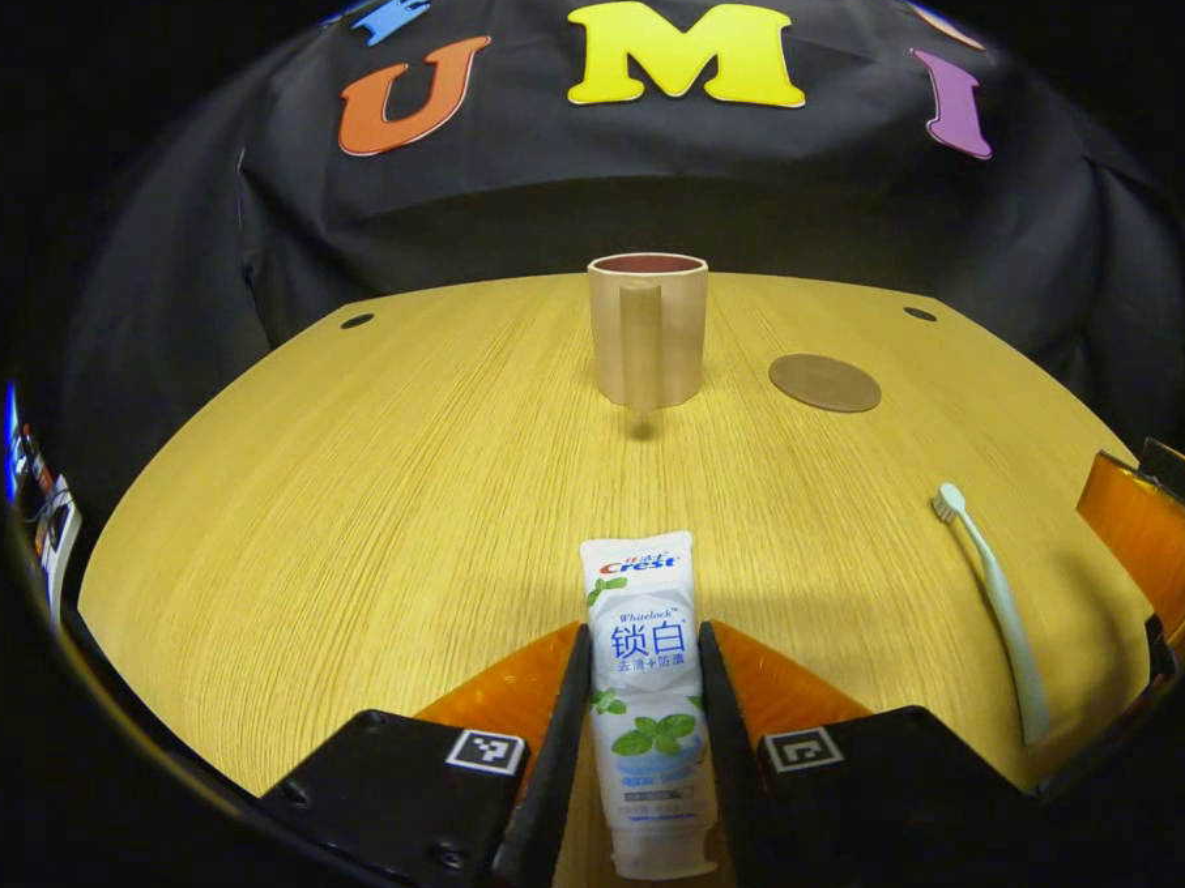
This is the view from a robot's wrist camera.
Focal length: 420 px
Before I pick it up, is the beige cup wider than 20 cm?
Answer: no
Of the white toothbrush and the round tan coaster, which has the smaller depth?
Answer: the white toothbrush
